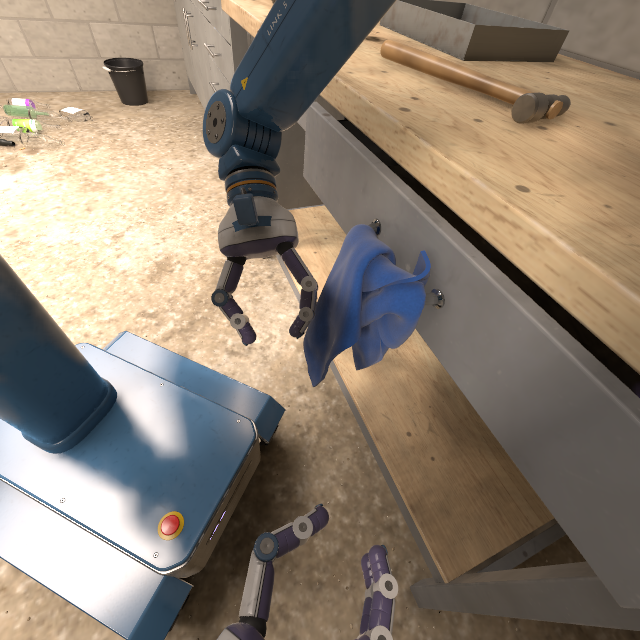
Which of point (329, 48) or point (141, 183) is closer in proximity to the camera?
point (329, 48)

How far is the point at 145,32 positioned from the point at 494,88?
11.257ft

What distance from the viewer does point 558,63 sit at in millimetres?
668

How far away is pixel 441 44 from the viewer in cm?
63.2

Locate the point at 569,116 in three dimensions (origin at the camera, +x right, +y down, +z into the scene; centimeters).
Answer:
(33.0, -26.9, 42.8)

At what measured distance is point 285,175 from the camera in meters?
1.65

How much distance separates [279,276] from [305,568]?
1.08 meters

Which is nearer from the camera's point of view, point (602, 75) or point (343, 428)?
point (602, 75)

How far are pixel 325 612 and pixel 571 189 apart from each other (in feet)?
3.15

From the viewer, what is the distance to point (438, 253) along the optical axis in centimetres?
30.9

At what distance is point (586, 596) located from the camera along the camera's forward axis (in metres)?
0.34

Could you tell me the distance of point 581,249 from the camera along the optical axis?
223 millimetres

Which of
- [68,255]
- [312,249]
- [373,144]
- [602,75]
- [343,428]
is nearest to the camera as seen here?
[373,144]

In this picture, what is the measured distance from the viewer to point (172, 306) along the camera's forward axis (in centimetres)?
131.9

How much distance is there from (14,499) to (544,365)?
983mm

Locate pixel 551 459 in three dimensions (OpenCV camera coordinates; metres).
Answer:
(0.178, 0.107, 0.248)

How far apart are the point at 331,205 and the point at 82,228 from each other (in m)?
1.62

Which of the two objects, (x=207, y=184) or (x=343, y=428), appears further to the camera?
(x=207, y=184)

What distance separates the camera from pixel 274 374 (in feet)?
3.80

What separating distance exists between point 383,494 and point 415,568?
181 mm

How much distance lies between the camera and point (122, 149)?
2148 millimetres

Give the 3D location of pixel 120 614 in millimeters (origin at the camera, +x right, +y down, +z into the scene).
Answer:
(-363, 536, 588)

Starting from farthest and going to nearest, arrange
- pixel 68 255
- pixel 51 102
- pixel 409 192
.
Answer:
1. pixel 51 102
2. pixel 68 255
3. pixel 409 192
